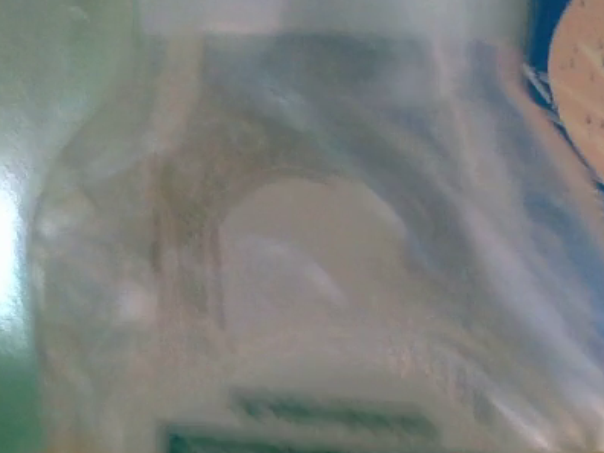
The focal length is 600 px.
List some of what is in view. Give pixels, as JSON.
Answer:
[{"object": "clear green-labelled bottle", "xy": [319, 394]}]

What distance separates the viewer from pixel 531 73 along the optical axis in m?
0.235

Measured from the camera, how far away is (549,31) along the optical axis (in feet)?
0.713

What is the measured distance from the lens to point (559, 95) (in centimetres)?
23.8

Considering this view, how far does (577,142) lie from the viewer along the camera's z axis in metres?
0.254

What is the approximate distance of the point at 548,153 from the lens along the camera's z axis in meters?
0.260

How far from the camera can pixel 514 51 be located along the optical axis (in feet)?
0.749

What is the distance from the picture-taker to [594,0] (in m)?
0.204

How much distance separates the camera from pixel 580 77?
22.9cm
